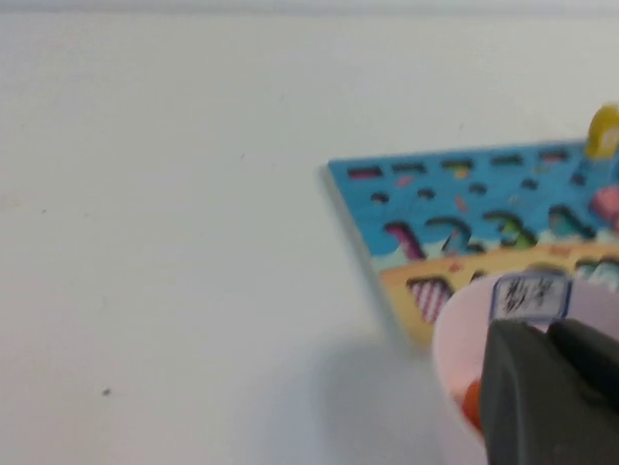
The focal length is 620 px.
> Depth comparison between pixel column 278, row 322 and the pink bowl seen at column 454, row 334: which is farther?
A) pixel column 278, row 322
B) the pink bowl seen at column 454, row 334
A
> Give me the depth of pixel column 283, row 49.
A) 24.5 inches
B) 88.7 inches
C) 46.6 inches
A
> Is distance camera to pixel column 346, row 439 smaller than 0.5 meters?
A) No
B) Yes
B
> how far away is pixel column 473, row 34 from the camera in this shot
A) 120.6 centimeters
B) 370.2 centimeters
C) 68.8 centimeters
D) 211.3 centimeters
C
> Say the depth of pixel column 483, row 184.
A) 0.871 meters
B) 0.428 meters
B
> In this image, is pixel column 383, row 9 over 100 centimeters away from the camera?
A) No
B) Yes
A
